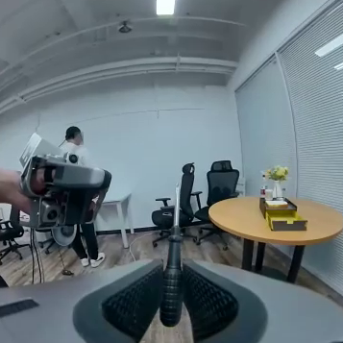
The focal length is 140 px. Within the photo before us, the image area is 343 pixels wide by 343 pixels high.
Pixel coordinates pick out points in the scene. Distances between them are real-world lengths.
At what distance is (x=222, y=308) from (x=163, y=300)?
0.055 meters

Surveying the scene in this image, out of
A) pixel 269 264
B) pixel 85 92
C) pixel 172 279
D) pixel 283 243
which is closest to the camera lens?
pixel 172 279

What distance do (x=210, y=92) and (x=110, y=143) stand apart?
2032 mm

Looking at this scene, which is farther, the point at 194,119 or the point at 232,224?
the point at 194,119

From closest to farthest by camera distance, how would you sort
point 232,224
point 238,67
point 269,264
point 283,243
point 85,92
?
point 283,243
point 232,224
point 269,264
point 238,67
point 85,92

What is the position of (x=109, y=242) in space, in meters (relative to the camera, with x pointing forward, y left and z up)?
(2.108, 1.042, -1.149)

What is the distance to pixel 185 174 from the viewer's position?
2091 mm

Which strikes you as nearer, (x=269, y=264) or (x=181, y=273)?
(x=181, y=273)

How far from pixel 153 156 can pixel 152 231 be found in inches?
52.56

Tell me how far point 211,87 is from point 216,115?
1.968ft

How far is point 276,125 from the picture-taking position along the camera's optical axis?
1.479 m

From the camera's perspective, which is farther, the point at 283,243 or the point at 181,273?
the point at 283,243

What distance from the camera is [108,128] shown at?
2.454 m

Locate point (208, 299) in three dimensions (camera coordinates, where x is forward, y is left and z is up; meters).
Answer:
(0.064, -0.022, -0.074)

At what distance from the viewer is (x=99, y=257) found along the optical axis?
161.4cm

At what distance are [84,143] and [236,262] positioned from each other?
2.991m

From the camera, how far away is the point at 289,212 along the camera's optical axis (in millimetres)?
722

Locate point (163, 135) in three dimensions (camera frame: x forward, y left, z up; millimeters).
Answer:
(2490, 132, 614)

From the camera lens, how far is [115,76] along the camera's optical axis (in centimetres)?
215.8

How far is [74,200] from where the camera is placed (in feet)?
0.662

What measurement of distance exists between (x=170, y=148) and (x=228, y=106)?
135.5cm

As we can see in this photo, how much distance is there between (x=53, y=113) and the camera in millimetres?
2403

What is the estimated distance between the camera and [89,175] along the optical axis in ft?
0.568
